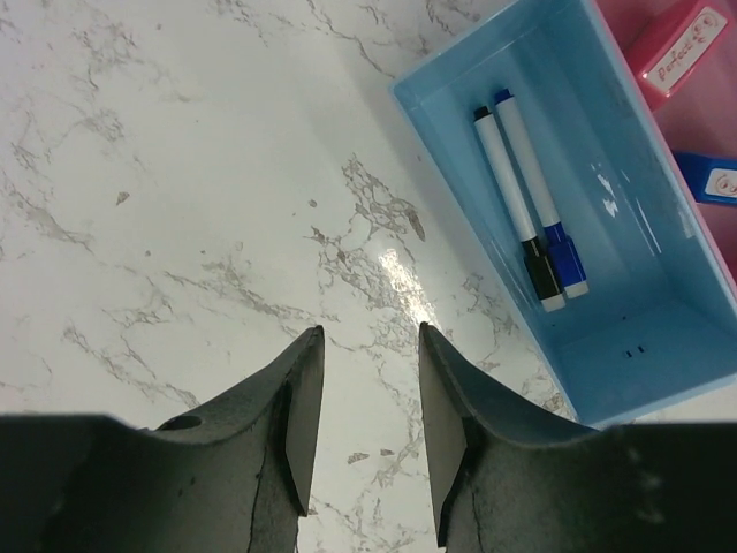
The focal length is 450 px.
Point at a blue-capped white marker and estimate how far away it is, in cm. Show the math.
Position in the image: (561, 250)
Opposite edges: (497, 92), (579, 295)
Apparent size = √((579 − 497)² + (295 − 92)²) = 219 px
True size ≈ 11.2 cm
Distance from the camera = focal length × true size ÷ apparent size = 450 × 11.2 ÷ 219 = 23.0 cm
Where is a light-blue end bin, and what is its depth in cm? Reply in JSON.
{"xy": [646, 342], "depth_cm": 21.3}
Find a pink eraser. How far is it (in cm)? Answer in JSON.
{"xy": [666, 52], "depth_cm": 16.9}
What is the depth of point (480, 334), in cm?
26.7
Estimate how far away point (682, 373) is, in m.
0.18
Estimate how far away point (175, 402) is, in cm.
32.0
